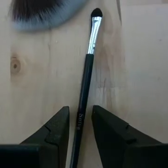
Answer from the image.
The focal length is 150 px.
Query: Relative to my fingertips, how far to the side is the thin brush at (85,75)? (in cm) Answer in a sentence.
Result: Relative to the jaws, the side-to-side position of the thin brush at (85,75) is 0.3 centimeters right.
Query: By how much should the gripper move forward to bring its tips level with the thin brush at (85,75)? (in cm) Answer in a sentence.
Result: Measured along the approach axis, the fingertips are short of the thin brush at (85,75) by 1.0 centimeters.
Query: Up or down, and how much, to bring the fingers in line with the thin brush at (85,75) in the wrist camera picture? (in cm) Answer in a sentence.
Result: To bring the jaws onto the thin brush at (85,75) vertically in the wrist view, the gripper should travel 2.5 centimeters up.
